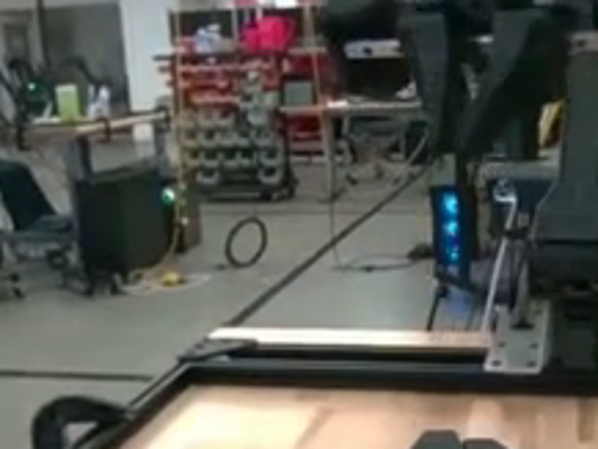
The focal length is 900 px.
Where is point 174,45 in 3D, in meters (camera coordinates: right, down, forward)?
(-0.612, -0.894, 4.707)

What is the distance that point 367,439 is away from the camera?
0.678 meters

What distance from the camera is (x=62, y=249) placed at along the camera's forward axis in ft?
13.588

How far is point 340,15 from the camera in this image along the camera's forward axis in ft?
1.681

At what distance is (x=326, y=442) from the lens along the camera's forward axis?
0.678 meters

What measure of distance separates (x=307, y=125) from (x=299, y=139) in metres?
0.084

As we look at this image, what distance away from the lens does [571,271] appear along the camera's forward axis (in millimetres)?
743

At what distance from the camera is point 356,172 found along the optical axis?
15.918ft

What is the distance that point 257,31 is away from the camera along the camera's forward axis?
186.41 inches

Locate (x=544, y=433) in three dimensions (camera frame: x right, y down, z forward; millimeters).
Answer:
(190, 161, 663)

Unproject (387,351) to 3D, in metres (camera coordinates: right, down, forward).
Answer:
(0.085, 0.120, 0.834)

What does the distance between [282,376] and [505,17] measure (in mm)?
446

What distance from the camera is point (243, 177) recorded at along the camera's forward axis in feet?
15.731

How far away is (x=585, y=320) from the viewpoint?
75.7 centimetres
